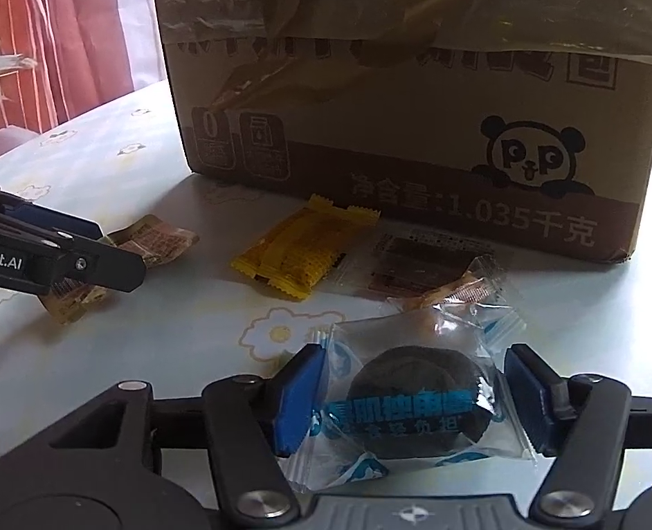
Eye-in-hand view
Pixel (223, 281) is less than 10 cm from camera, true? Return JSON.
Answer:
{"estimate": false}
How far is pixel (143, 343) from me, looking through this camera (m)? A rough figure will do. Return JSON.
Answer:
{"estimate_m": 0.22}
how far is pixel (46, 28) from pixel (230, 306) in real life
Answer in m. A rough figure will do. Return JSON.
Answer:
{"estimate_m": 0.52}
